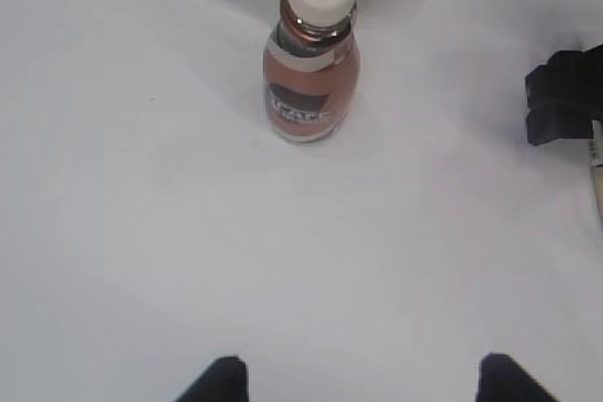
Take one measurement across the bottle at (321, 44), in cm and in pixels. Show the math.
Physical size: about 4.8 cm
Edges: (267, 44), (356, 44)
Apparent size = 356 - 267 = 89 px
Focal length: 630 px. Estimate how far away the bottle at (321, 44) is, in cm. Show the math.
Distance from the camera = focal length * physical size / apparent size = 630 * 4.8 / 89 = 34.0 cm
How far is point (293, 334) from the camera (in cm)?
42.1
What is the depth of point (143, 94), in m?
0.43
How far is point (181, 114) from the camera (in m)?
0.43
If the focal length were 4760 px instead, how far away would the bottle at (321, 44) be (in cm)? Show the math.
Distance from the camera = focal length * physical size / apparent size = 4760 * 4.8 / 89 = 256.7 cm
